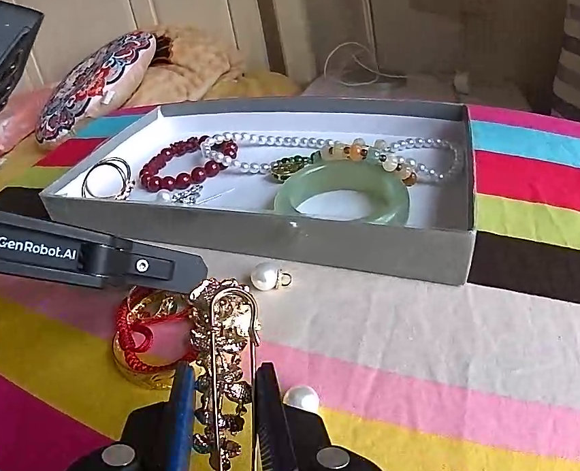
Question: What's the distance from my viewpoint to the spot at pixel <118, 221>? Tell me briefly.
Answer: Approximately 25.6 cm.

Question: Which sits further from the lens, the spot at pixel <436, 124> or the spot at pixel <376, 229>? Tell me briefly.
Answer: Looks like the spot at pixel <436, 124>.

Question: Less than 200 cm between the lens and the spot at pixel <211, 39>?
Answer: yes

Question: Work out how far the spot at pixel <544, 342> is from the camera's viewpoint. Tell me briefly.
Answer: Close to 16.2 cm.

